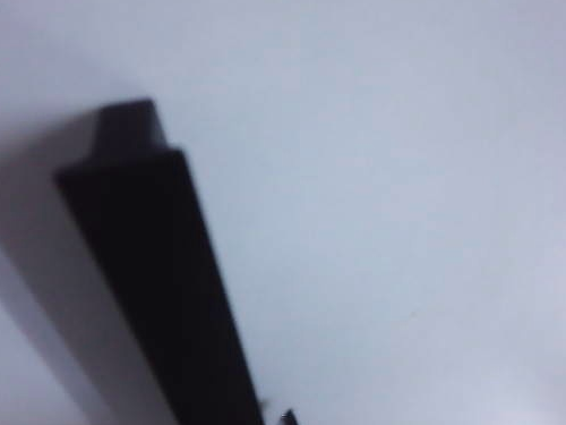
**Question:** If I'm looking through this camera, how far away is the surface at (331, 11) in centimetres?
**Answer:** 6.7 centimetres

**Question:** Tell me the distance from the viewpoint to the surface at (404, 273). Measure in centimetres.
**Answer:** 9.9 centimetres

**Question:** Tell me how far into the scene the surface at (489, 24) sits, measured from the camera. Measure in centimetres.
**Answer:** 7.4 centimetres

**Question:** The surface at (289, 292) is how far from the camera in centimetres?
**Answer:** 9.4 centimetres

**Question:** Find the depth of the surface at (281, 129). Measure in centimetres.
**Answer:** 7.5 centimetres

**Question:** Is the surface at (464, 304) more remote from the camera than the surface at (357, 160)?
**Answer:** Yes

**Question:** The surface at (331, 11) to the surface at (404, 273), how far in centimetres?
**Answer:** 5.3 centimetres

